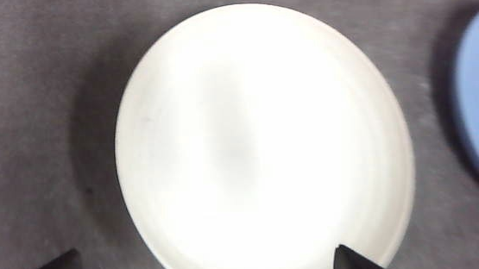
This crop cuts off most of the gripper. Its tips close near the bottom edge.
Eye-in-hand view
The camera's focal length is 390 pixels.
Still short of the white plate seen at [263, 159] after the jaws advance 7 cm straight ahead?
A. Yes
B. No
A
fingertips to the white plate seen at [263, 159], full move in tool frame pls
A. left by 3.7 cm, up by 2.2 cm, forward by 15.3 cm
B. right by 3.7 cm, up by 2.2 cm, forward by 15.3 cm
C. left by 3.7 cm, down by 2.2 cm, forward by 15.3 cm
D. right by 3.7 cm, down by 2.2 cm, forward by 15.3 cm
D
